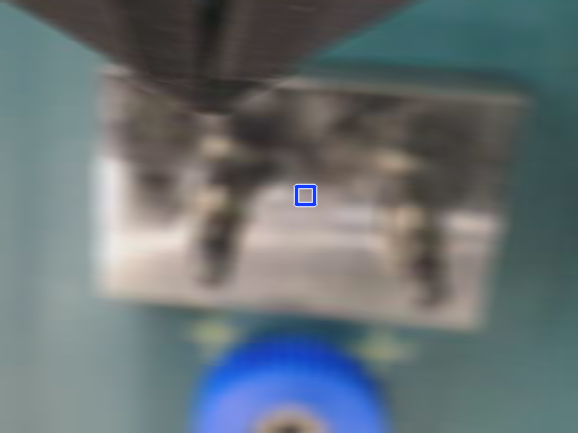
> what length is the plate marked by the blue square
6 in.
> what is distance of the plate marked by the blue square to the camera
13 in.
